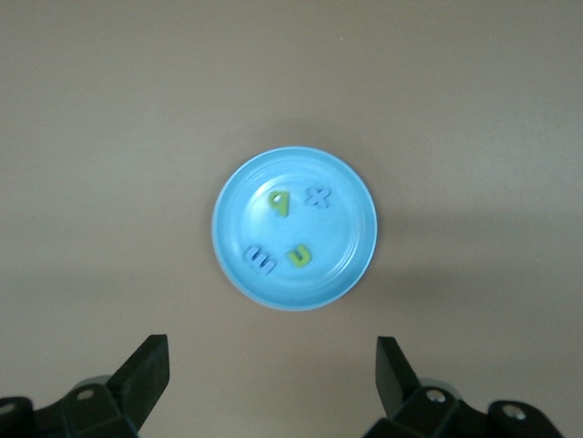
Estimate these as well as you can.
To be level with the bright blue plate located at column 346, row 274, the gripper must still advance 0.28 meters.
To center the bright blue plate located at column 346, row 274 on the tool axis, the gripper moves 0.08 meters right and 0.03 meters down.
